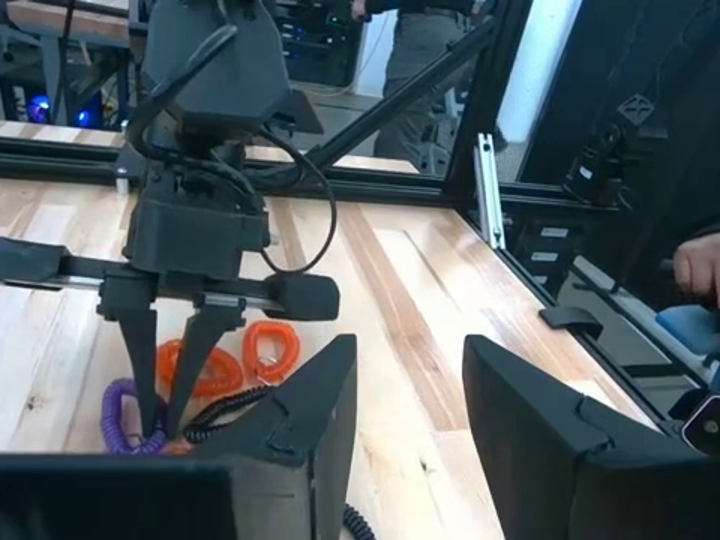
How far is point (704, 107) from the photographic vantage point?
203.5 centimetres

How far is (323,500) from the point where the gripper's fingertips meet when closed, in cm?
4.7

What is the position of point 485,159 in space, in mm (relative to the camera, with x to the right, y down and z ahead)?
(163, -144, 632)

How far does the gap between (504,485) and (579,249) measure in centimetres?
77.6

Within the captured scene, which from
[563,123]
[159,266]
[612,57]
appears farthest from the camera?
[563,123]

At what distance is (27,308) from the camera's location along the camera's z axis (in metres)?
0.36

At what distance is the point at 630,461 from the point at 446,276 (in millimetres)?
470

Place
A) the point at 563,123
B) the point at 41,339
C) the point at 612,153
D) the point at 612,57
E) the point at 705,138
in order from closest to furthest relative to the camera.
1. the point at 41,339
2. the point at 612,153
3. the point at 705,138
4. the point at 612,57
5. the point at 563,123

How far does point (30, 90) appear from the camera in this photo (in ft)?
7.17

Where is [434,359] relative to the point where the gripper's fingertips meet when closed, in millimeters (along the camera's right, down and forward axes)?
(49, 53, 287)

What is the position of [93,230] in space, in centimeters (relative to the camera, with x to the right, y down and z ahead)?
(-25.7, -3.8, 47.1)

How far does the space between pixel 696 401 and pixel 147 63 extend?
48.2cm

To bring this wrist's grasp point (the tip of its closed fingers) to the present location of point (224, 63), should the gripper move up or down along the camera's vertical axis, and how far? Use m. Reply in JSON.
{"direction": "up", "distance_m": 0.114}

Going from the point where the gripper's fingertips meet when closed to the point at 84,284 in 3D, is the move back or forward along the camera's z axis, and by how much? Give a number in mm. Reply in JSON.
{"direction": "forward", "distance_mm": 162}

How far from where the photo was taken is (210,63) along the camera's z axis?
220 millimetres

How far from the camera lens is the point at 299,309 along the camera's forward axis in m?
0.30

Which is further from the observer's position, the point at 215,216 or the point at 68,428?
the point at 68,428

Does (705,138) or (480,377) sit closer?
(480,377)

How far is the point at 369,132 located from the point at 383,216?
10.6cm

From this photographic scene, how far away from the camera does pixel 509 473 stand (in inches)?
3.17

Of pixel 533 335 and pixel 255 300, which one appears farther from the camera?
pixel 533 335

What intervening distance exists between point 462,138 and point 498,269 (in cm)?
19.6

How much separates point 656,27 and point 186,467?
2.87m

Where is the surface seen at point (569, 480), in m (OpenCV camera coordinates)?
(0.027, 0.027, 0.061)

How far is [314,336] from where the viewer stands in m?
0.39

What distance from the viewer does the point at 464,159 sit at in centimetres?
65.7

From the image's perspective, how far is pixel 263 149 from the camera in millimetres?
720
